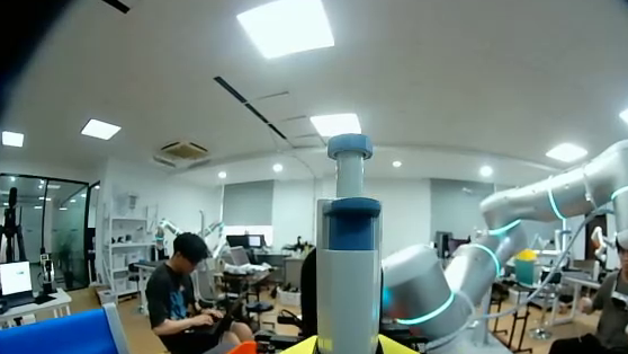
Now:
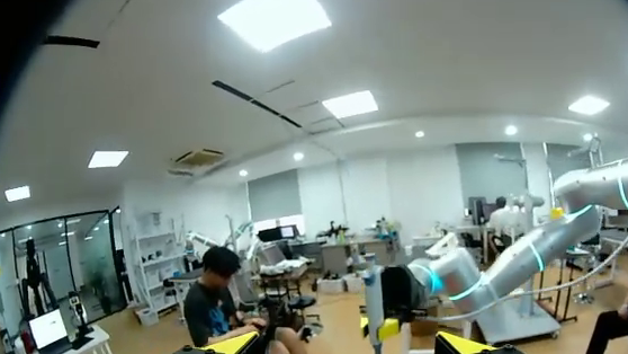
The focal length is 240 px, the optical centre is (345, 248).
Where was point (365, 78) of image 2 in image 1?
[356, 100]
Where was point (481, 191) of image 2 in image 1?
[449, 226]
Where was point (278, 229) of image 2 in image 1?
[246, 237]
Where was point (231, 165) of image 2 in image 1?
[212, 164]
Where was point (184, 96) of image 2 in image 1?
[186, 85]
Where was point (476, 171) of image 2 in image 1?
[447, 207]
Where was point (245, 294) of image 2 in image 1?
[206, 292]
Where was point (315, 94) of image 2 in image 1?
[306, 108]
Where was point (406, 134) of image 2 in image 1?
[384, 162]
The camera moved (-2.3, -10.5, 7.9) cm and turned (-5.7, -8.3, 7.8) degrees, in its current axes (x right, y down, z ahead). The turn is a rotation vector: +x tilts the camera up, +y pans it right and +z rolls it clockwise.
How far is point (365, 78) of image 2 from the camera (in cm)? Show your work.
In image 1: (356, 100)
Lens distortion: too large to triangulate
Estimated depth ≈ 202.4 cm
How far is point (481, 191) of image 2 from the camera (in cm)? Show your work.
In image 1: (449, 226)
Lens distortion: too large to triangulate
Estimated depth ≈ 450.9 cm
